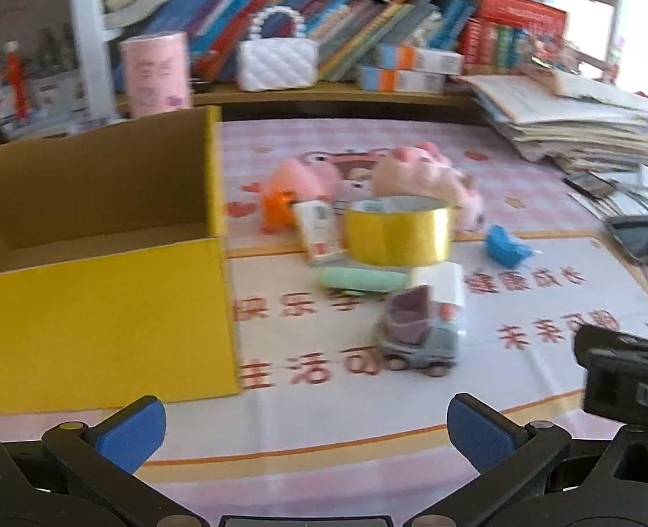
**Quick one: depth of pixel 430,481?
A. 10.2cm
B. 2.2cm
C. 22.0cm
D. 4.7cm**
C

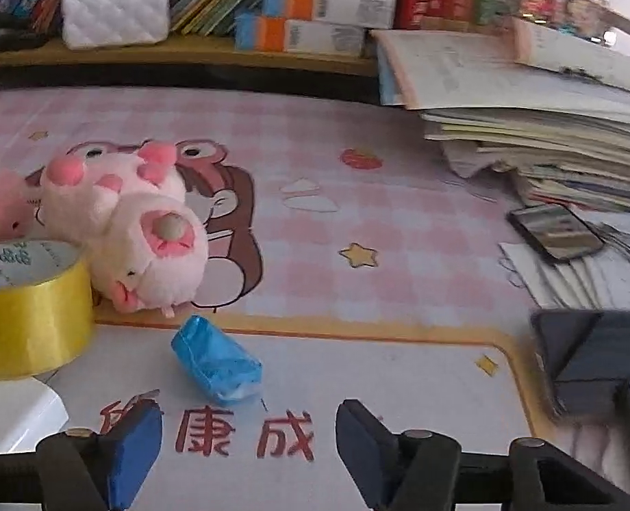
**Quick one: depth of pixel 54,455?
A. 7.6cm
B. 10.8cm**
A

